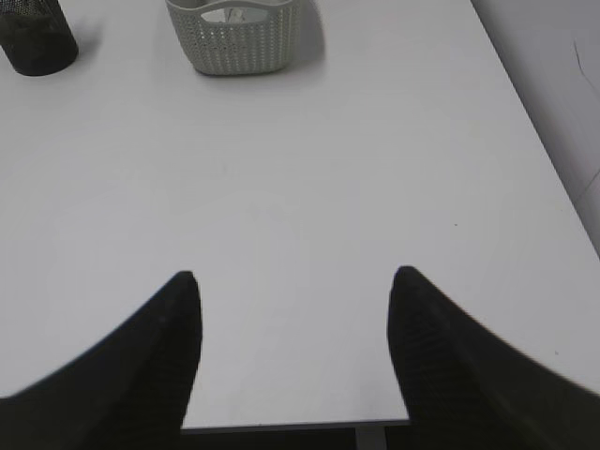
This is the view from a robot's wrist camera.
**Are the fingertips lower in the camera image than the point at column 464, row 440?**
no

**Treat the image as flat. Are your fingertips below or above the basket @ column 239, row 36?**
below

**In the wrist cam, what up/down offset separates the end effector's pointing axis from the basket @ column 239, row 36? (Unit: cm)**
3.6 up

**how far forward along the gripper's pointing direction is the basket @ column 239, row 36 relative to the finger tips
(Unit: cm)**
42.1

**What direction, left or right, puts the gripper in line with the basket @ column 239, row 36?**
left

